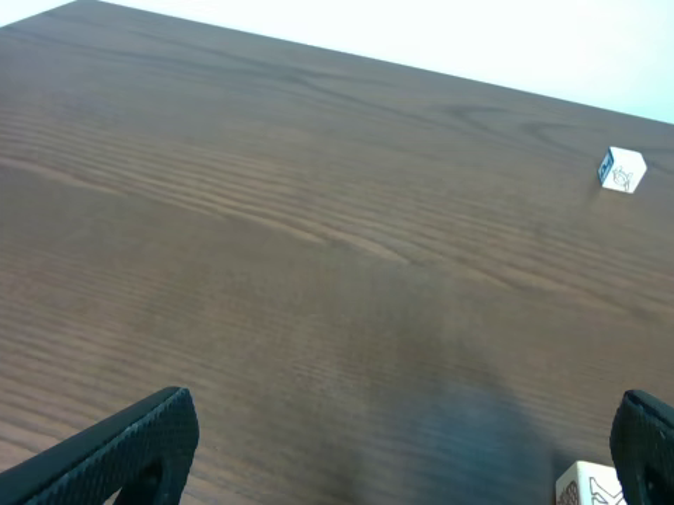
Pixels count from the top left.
Question: How far must I translate sideways so my jaws align with the cube at (589,484)?
A. left 0.084 m
B. right 0.084 m
Answer: B. right 0.084 m

Question: What's the distance from the claw tips to the block at (624,167)?
A. 0.836 m
B. 0.191 m
C. 0.399 m
Answer: C. 0.399 m

Question: What's the approach distance from the fingertips to the cube at (589,484)?
A. 0.064 m
B. 0.107 m
C. 0.180 m
Answer: A. 0.064 m

